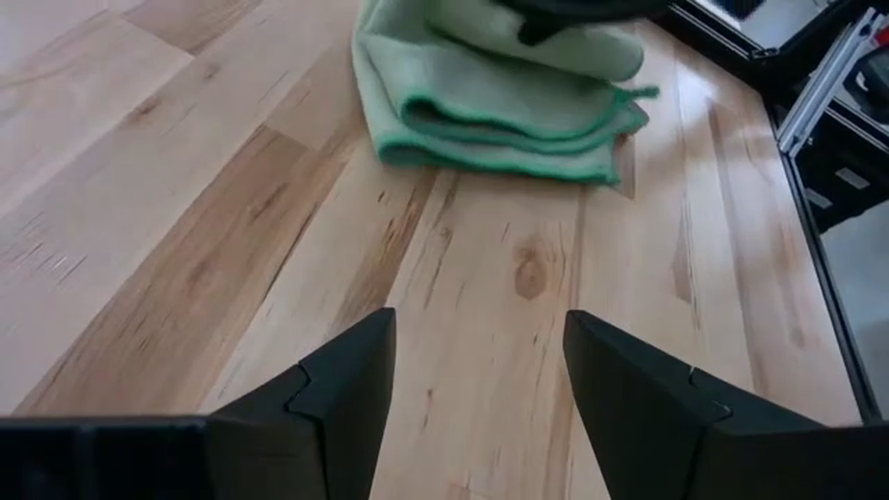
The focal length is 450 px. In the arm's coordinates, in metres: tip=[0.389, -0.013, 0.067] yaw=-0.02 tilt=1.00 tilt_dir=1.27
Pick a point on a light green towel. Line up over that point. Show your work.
Light green towel: pixel (485, 90)
Going straight down, the gripper lands at: (388, 417)
Error right in the picture ≈ 0.037 m
Error up in the picture ≈ 0.185 m
Picture right, in the arm's axes = (cos(yaw), sin(yaw)) = (cos(-0.02), sin(-0.02)) = (1.000, -0.020)
Picture up, in the arm's axes = (-sin(yaw), cos(yaw)) = (0.020, 1.000)
Move = error right × picture right + error up × picture up = 0.037 × (1.000, -0.020) + 0.185 × (0.020, 1.000) = (0.041, 0.184) m
Target = tip + move = (0.389, -0.013) + (0.041, 0.184) = (0.430, 0.171) m
Length of the move = √(0.041² + 0.184²) = 0.189 m
Lined up before the move (within 0.02 m)? 0.189 ≥ 0.02, so no
